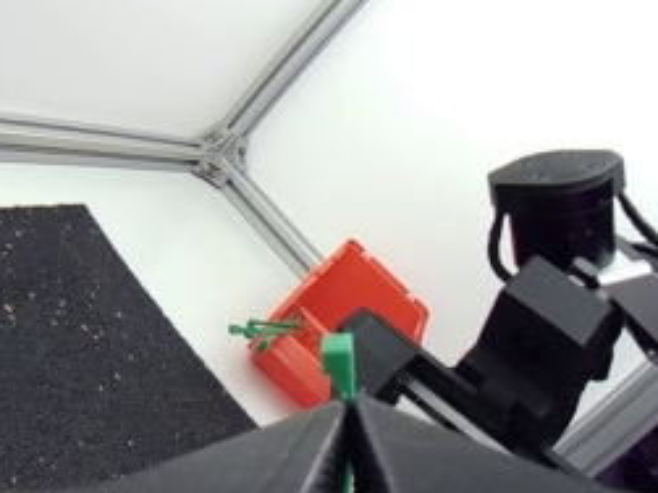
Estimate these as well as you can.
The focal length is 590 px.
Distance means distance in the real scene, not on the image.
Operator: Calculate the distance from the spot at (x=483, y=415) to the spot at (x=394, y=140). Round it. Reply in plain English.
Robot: It's about 67 cm.
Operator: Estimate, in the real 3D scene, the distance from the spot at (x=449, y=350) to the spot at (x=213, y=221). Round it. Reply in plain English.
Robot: About 39 cm apart.
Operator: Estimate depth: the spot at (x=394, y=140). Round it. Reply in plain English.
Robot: Approximately 87 cm.
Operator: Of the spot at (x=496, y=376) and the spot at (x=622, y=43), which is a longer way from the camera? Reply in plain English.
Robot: Looks like the spot at (x=622, y=43).
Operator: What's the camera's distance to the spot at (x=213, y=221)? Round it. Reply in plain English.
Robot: 84 cm from the camera.
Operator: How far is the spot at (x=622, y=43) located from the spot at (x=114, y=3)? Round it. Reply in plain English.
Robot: It's about 67 cm.
